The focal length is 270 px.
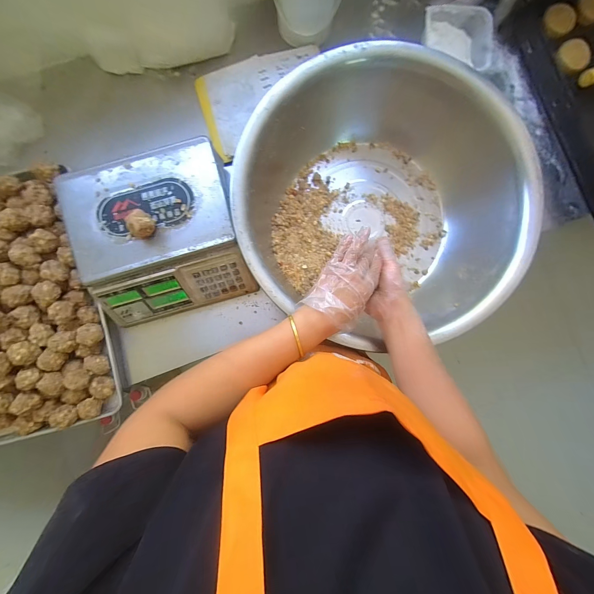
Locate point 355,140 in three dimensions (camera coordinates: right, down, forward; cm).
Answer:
(14.4, -38.7, 65.5)

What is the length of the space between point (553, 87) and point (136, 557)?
106.5 centimetres

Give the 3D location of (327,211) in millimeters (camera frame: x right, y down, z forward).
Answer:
(75, -209, 651)

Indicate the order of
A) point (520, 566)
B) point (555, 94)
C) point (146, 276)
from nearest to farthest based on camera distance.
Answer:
1. point (520, 566)
2. point (146, 276)
3. point (555, 94)

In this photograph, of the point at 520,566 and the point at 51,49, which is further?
the point at 51,49

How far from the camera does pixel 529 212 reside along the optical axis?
1.627 feet

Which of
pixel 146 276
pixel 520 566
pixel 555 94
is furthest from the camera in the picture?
pixel 555 94

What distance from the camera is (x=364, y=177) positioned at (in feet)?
2.155

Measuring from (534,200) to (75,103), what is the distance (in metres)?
1.036

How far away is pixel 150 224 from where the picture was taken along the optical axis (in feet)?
1.624

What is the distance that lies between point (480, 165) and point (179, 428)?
28.16 inches

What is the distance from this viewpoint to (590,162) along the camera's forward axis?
2.023 feet

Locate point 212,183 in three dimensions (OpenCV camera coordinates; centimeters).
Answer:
(-16.8, -22.6, 52.6)

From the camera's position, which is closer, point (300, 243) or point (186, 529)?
point (186, 529)

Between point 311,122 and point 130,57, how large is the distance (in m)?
0.475

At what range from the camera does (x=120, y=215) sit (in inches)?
20.73

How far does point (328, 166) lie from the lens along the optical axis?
658 mm

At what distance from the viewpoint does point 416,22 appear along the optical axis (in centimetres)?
68.4

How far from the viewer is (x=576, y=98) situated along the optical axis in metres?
0.616

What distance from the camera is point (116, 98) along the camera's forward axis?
0.658 meters

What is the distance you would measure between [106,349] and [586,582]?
30.63 inches

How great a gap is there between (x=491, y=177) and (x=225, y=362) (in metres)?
0.621

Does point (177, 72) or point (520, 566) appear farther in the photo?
point (177, 72)
